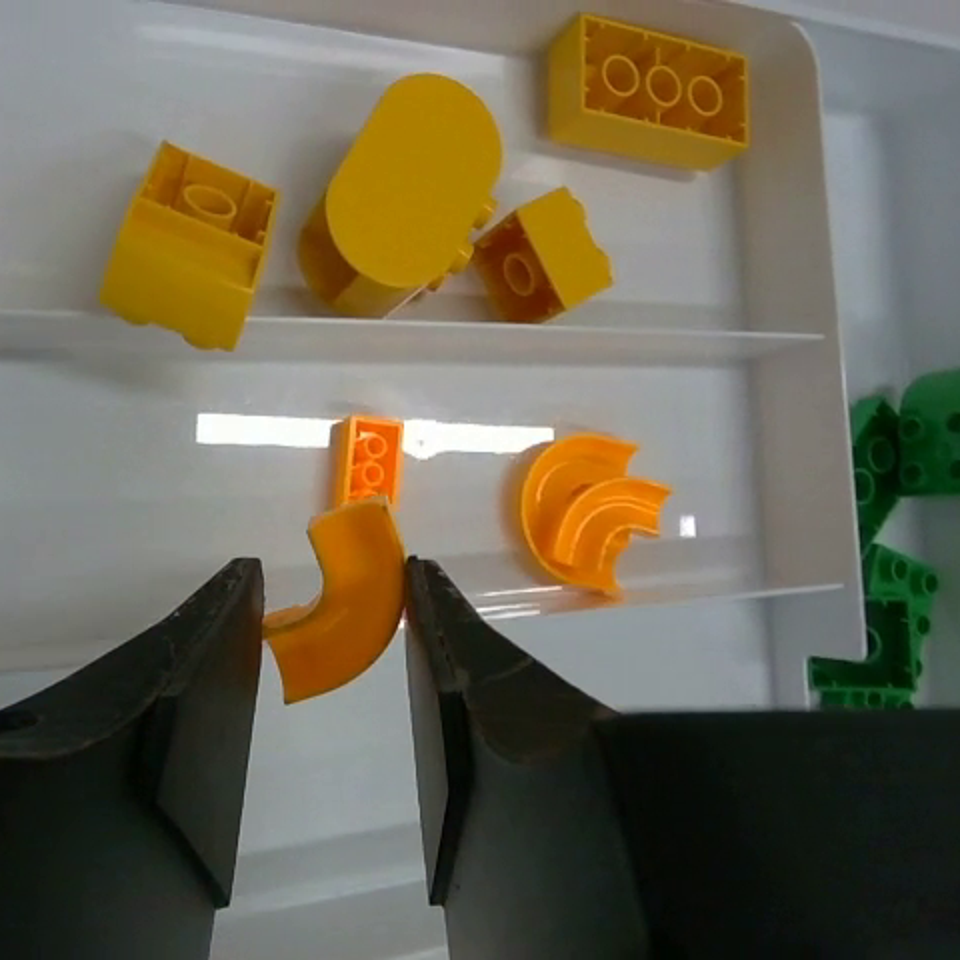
Operator: If this picture were projected onto a screen, which side would the yellow six-stud brick at pixel column 663, row 93 be on for the audience in front: right or left?
A: left
B: right
Robot: B
Operator: With x set to the curved orange plastic quarter-arch's center column, would img[:, x:] contain the small amber brick at pixel column 541, row 255's center?
A: yes
B: no
Robot: A
Operator: After the wrist spins the camera half a turn around its viewing axis, where would the yellow six-stud brick at pixel column 663, row 93 be relative to the rounded yellow block at pixel column 403, row 195: right or left?
A: left
B: right
Robot: A
Operator: Pick true or false: the small amber brick at pixel column 541, row 255 is to the left of the curved orange plastic quarter-arch.
A: false
B: true
Robot: A
Operator: Suppose we store range-from-camera for the yellow six-stud brick at pixel column 663, row 93 and the curved orange plastic quarter-arch. Which gets the maximum of the two ranges, the curved orange plastic quarter-arch or the yellow six-stud brick at pixel column 663, row 93?
A: the yellow six-stud brick
B: the curved orange plastic quarter-arch
Robot: A
